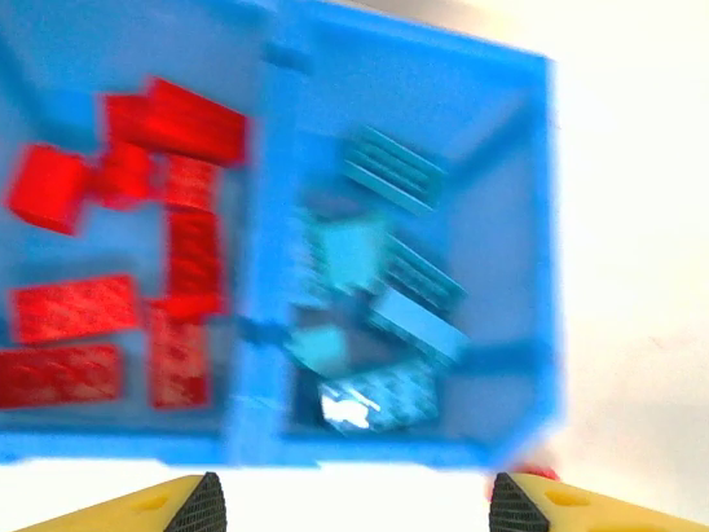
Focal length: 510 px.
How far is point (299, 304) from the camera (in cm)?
31.8
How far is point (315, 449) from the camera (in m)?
0.279
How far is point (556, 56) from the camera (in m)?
0.425
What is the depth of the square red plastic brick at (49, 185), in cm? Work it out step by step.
True size: about 4.4 cm
Opposite edges: (36, 225), (61, 152)
Size in pixels = sqrt((61 - 36)^2 + (225 - 152)^2) = 77 px
Depth = focal length * true size / size in pixels = 510 * 4.4 / 77 = 29.1 cm
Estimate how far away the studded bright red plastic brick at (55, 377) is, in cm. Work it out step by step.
True size: about 3.1 cm
Opposite edges: (53, 347), (57, 403)
Size in pixels = sqrt((57 - 53)^2 + (403 - 347)^2) = 56 px
Depth = focal length * true size / size in pixels = 510 * 3.1 / 56 = 28.2 cm
